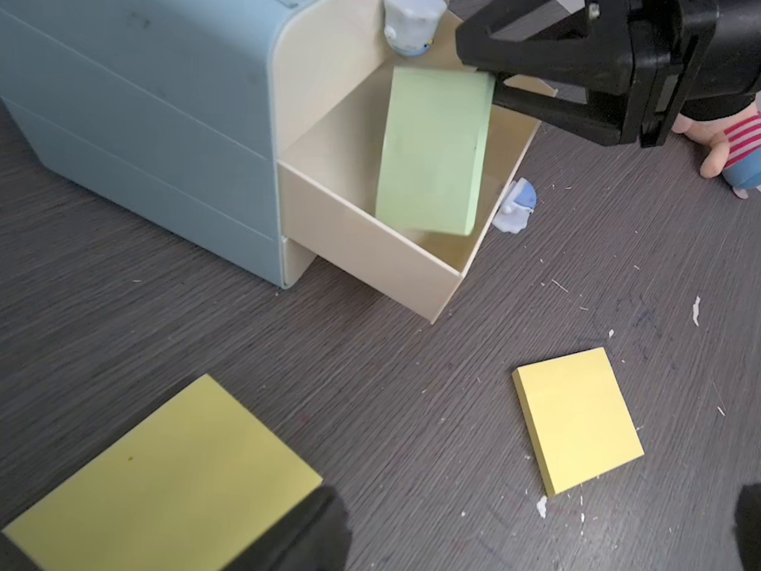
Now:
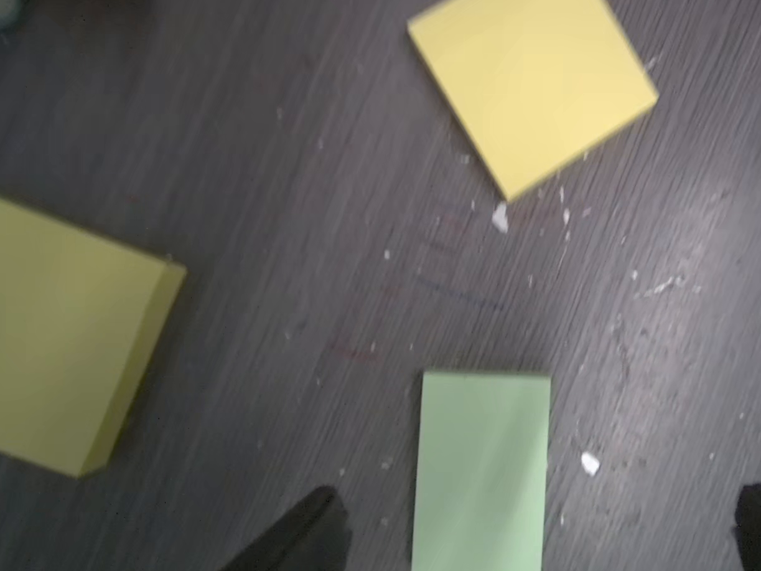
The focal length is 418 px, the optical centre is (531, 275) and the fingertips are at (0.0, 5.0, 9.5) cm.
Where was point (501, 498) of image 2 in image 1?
out of view
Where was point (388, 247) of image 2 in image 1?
[465, 508]
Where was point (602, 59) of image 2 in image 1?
[615, 421]
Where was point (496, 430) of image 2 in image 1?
out of view
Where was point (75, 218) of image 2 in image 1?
[262, 420]
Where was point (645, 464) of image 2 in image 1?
out of view
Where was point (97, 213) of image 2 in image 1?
[279, 421]
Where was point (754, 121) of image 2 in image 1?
[692, 482]
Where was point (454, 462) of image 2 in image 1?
out of view
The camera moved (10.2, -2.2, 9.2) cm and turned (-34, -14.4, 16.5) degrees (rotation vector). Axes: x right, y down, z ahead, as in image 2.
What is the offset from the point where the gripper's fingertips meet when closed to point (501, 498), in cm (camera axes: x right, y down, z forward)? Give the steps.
Match in image 1: out of view, so can't triangulate
Estimated depth: about 16.7 cm
Right of the camera: about -1.2 cm
Down from the camera: about 8.4 cm
From the fingertips = (right, down, depth) - fingertips = (-1.2, 8.4, 16.7) - (0.0, 5.0, 9.5) = (-1.2, 3.4, 7.2) cm
Would closing now pinch that exact spot? no
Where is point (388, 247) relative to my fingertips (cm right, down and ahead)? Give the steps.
Match in image 1: (465, 508)
Lens distortion: small
Corrected for the turn = (465, 508) rotated by (34, 14.4, -16.5) degrees = (601, 235)
Parallax in x = 601 - 388 = 213 px
Pixels from centre = 601 - 531 = 70 px
Depth = (focal length * move right - pixels from centre * move ahead) / parallax = (418 * 10.2 - 70 * 9.2) / 213 = (4263.6 - 644) / 213 = 3619.6 / 213 = 17.0 cm
Right of the camera = (x - centre x) * depth / focal length = (388 - 531) * 17.0 / 418 = -5.8 cm
Down from the camera = (y - centre y) * depth / focal length = (247 - 275) * 17.0 / 418 = -1.1 cm
From the fingertips = (right, down, depth) - fingertips = (-5.8, -1.1, 17.0) - (0.0, 5.0, 9.5) = (-5.8, -6.1, 7.5) cm
Would closing now pinch that exact spot? no
